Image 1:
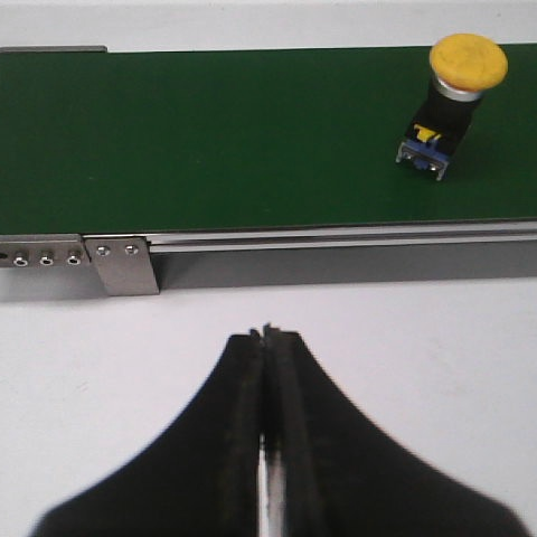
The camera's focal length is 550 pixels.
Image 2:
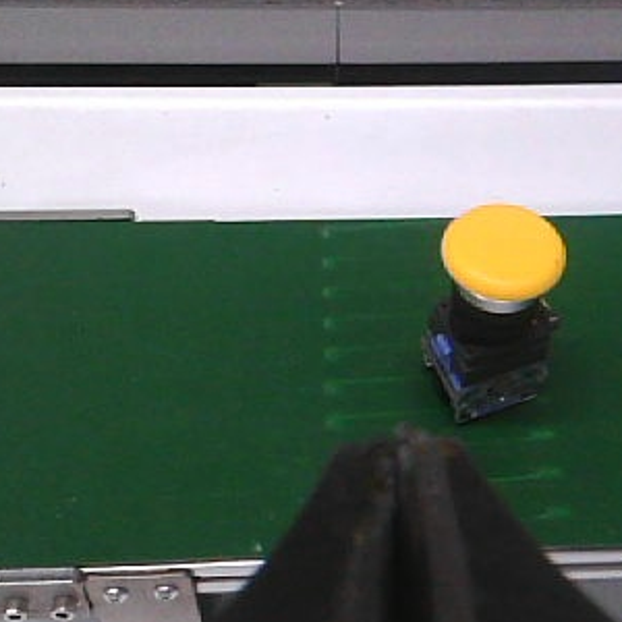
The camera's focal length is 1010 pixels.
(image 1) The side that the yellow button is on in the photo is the right.
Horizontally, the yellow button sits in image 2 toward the right.
